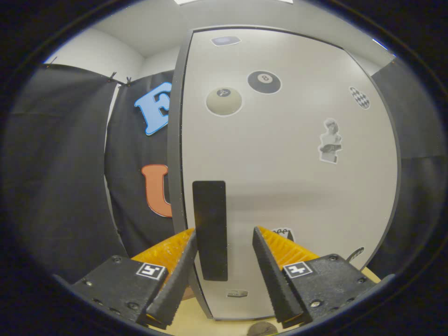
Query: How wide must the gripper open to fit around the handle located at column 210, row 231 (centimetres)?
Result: 3.1 centimetres
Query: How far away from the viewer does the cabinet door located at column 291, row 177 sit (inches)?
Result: 6.2 inches
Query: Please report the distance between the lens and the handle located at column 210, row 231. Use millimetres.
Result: 139 millimetres
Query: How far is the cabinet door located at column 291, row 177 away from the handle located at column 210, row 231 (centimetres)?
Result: 10.7 centimetres
